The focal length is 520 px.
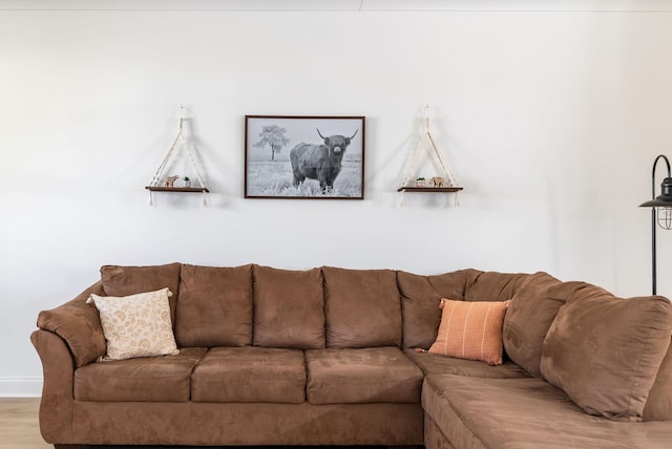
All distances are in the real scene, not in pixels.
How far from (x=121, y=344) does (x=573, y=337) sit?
226 centimetres

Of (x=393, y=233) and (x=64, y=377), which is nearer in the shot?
(x=64, y=377)

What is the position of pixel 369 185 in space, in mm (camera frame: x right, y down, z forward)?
(234, -278, 3703)

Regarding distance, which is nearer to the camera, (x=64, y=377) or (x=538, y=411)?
(x=538, y=411)

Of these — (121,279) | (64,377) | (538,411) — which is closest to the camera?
(538,411)

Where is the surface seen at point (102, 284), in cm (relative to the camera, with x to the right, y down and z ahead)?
(-146, 38, 327)

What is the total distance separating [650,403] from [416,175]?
2.08m

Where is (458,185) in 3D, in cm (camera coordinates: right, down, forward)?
(87, -28, 371)

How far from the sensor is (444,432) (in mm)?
2232

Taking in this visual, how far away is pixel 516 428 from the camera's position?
1833 millimetres

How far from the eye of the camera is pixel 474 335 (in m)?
2.94

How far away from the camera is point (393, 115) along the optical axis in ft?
12.1

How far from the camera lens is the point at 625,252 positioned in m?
3.71

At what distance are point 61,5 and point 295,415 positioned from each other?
10.3ft

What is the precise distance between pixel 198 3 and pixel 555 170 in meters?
2.74

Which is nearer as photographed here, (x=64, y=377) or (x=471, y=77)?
(x=64, y=377)

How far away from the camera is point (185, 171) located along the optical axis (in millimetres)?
3678

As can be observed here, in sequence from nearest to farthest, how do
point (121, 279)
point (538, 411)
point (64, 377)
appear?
1. point (538, 411)
2. point (64, 377)
3. point (121, 279)

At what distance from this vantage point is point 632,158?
12.2ft

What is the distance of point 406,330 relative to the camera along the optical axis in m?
3.24

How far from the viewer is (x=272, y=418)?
2.67m

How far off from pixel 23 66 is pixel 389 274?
2.91m

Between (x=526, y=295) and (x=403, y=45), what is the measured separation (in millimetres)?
1952
